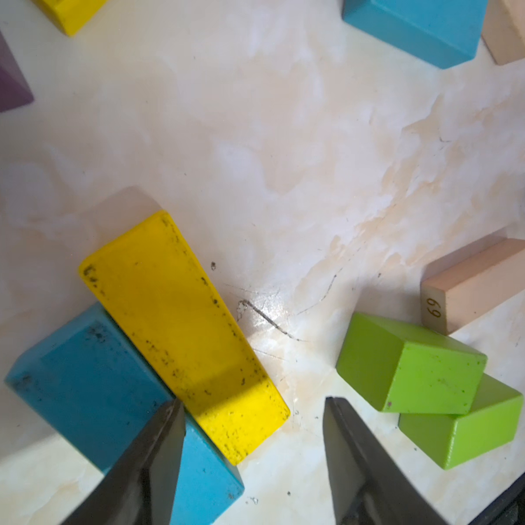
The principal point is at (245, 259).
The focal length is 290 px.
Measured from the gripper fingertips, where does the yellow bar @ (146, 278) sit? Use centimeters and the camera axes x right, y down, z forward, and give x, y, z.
[-3.1, -4.3, -0.8]

